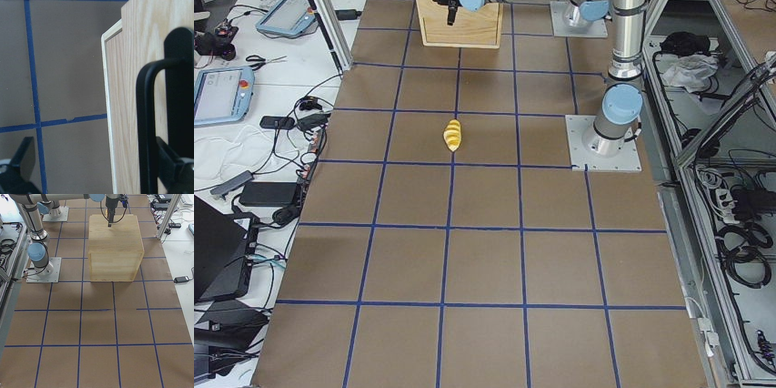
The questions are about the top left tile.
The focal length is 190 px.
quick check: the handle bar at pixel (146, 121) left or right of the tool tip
Right
